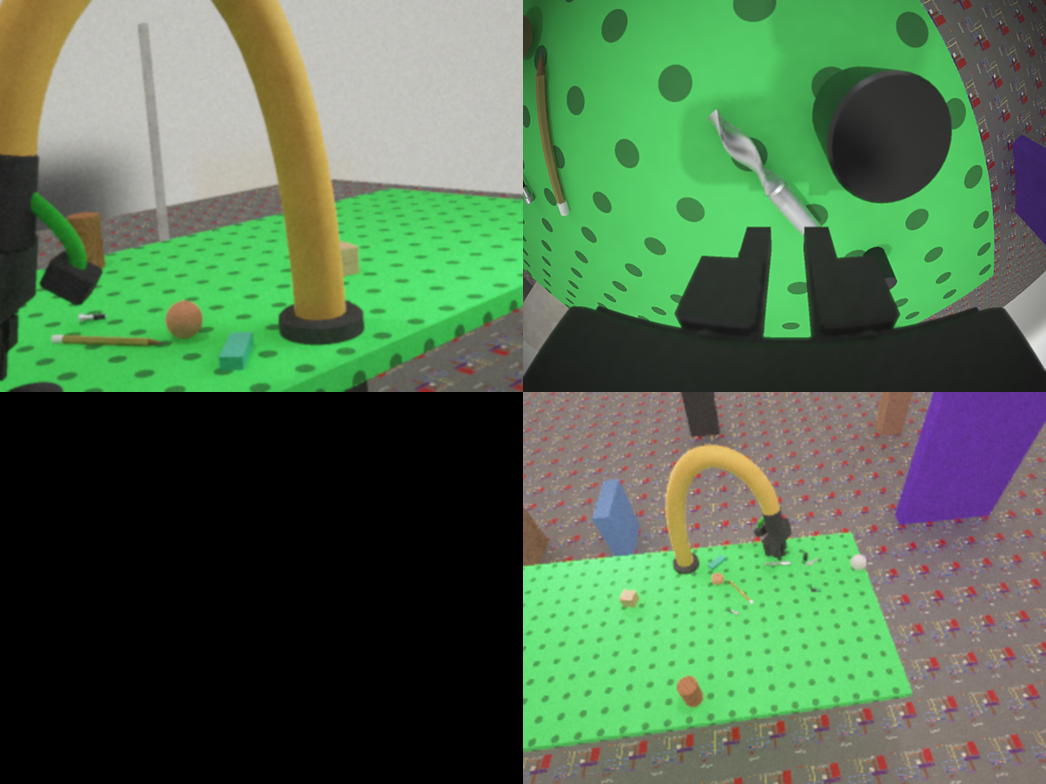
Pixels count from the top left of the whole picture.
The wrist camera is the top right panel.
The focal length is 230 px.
Is the drill bit less than 0.05 metres from where the fingers end? Answer in JSON. Answer: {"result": true}
How much space is there between your fingertips and the bolt, in metres? Roughly is fine. Answer in JSON. Answer: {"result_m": 0.24}
